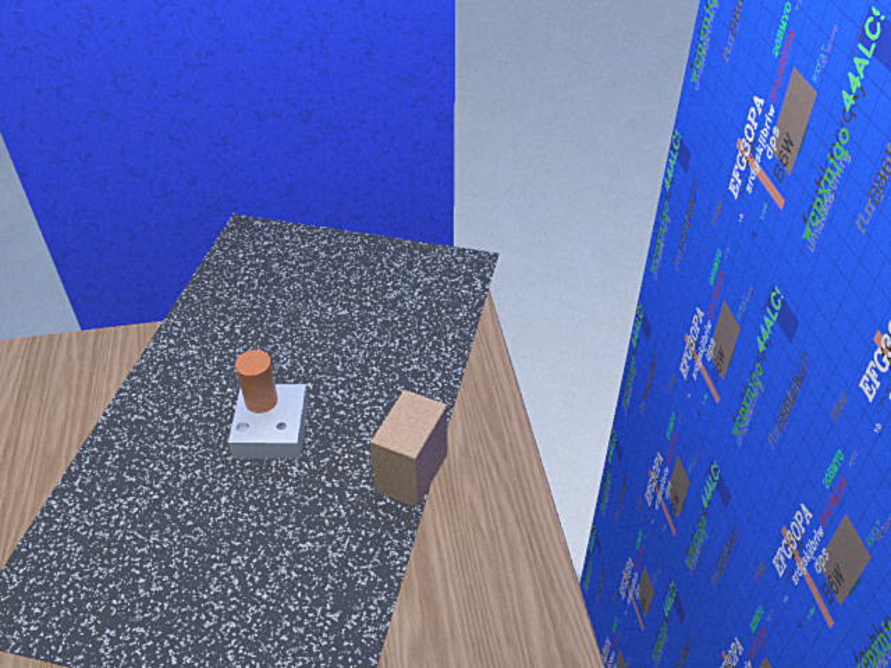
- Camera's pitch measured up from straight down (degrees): 45 deg
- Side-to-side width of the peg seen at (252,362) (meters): 0.037 m
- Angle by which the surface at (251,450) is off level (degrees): 89 deg
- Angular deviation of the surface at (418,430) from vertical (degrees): 90 deg
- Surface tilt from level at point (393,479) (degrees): 90 deg
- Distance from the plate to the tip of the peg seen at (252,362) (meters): 0.062 m
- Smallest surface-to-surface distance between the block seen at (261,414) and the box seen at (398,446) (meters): 0.094 m
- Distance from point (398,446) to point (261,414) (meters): 0.189 m
